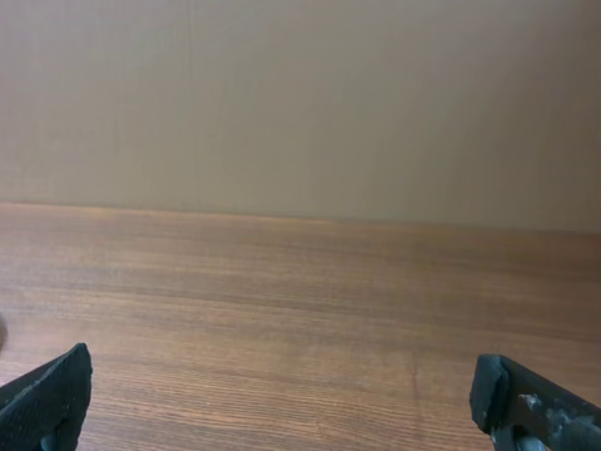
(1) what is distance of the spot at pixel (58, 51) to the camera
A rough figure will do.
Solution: About 57 centimetres.
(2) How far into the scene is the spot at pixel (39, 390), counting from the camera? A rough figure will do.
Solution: About 7 centimetres.
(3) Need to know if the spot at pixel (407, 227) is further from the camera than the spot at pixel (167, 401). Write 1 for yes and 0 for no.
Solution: 1
